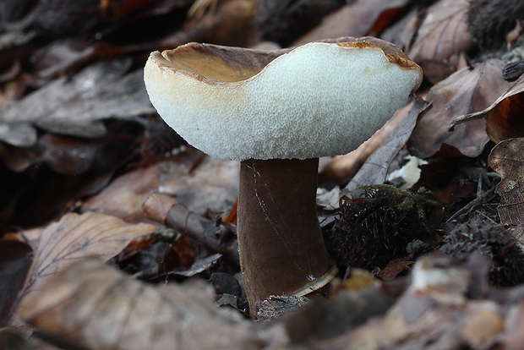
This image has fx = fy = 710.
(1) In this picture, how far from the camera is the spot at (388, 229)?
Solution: 20 cm
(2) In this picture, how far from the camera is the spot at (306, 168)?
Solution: 20 cm
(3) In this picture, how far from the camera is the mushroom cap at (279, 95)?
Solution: 17 cm
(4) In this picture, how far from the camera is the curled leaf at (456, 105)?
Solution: 23 cm
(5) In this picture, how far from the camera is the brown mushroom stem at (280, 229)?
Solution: 21 cm
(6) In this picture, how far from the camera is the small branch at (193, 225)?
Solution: 26 cm
